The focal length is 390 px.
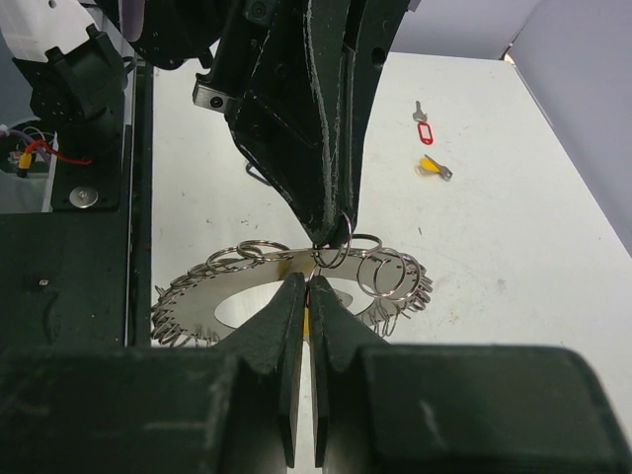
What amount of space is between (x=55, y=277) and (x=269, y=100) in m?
0.346

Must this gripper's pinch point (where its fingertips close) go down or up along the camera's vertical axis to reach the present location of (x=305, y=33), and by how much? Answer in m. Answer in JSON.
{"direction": "up", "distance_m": 0.094}

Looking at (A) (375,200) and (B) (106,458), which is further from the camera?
(A) (375,200)

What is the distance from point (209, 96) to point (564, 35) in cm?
79.2

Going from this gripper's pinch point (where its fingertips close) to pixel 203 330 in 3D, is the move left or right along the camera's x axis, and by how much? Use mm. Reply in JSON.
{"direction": "left", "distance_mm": 52}

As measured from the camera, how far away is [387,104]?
2.144ft

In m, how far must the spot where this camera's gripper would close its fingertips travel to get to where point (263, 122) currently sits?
0.079

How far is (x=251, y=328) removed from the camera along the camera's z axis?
0.300ft

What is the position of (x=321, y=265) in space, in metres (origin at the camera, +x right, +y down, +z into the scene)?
(0.003, 0.012, 0.160)

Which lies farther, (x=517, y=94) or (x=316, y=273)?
(x=517, y=94)

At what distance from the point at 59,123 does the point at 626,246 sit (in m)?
0.807

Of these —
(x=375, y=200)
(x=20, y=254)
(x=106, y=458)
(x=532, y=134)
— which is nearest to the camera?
(x=106, y=458)

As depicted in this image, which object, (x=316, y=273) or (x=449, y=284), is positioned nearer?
(x=316, y=273)

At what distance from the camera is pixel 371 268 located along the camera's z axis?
0.173 m

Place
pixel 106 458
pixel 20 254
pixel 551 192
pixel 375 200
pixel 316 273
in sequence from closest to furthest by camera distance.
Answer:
pixel 106 458 < pixel 316 273 < pixel 20 254 < pixel 375 200 < pixel 551 192

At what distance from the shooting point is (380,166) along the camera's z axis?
579 mm

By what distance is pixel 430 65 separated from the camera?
0.738 meters

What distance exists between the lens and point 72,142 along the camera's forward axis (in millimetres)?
438

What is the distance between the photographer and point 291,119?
165mm

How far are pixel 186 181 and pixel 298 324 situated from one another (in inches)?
16.81

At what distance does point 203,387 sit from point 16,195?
0.519 meters

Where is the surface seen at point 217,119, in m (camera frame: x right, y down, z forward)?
(-0.137, -0.165, 0.555)

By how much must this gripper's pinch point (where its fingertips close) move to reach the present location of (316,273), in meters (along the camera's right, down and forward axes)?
(0.004, -0.003, 0.014)

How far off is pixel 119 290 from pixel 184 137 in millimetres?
228

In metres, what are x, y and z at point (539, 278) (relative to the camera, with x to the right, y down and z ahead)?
(0.315, 0.061, 0.539)

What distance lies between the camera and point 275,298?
4.56 inches

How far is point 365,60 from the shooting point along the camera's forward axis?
0.514 feet
